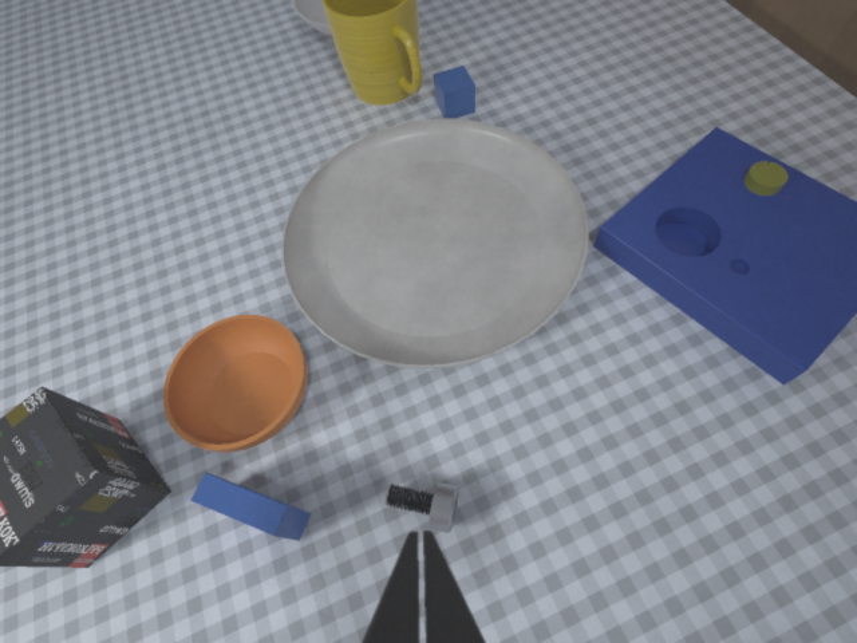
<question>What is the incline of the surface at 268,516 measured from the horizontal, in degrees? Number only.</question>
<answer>0</answer>
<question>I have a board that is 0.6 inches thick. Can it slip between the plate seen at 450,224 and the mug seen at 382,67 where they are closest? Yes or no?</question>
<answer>yes</answer>
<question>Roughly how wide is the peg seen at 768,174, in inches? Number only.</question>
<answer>1.1</answer>
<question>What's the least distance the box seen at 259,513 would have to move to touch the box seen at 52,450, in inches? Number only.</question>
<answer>1.8</answer>
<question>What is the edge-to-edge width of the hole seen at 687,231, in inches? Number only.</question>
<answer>2.0</answer>
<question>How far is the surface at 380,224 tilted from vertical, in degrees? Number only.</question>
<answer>90</answer>
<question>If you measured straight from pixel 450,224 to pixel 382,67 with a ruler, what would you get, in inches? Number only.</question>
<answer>7.4</answer>
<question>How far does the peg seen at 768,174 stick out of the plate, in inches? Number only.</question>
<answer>0.4</answer>
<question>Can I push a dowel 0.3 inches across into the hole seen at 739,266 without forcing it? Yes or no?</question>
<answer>yes</answer>
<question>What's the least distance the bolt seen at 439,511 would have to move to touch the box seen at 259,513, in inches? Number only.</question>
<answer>2.2</answer>
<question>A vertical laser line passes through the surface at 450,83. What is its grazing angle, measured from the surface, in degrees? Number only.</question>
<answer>89</answer>
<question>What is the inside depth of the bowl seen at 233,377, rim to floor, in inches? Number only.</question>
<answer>1.3</answer>
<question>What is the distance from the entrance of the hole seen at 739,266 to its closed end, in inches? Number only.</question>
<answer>0.2</answer>
